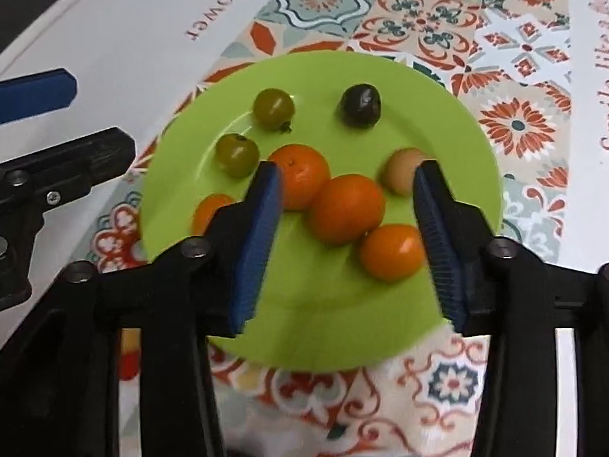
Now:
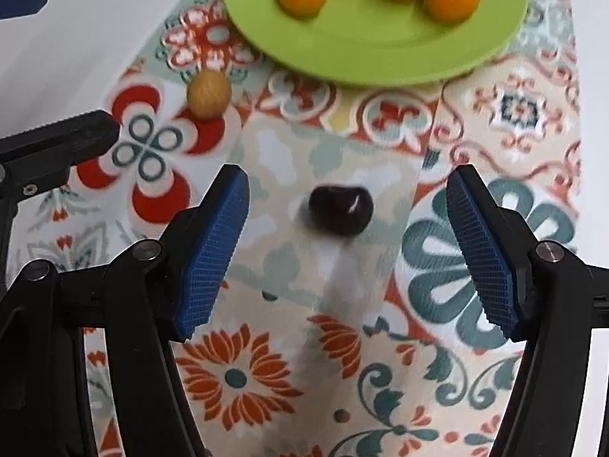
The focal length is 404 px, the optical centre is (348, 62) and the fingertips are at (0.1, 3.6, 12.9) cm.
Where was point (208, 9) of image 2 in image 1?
[136, 213]
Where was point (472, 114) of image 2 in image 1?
[395, 386]
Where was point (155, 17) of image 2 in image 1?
[91, 210]
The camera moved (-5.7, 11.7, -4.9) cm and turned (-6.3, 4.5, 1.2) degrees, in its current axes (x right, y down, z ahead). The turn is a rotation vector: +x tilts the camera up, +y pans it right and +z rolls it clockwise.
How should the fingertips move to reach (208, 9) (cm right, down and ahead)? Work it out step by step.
Match in image 1: (136, 213)
Lens distortion: too large to triangulate
Depth ~ 27.8 cm
Right of the camera ~ -10.1 cm
Down from the camera ~ -3.8 cm
From the fingertips = (right, down, depth) - fingertips = (-10.1, -3.8, 27.8) - (0.1, 3.6, 12.9) = (-10.2, -7.4, 14.9) cm
Is that point where the fingertips would close? no
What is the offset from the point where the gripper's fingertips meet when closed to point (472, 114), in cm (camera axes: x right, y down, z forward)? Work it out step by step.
Match in image 1: (395, 386)
Lens distortion: too large to triangulate
Depth ~ 22.2 cm
Right of the camera ~ 7.1 cm
Down from the camera ~ 2.9 cm
From the fingertips = (right, down, depth) - fingertips = (7.1, 2.9, 22.2) - (0.1, 3.6, 12.9) = (7.0, -0.7, 9.3) cm
Is that point where the fingertips would close? no
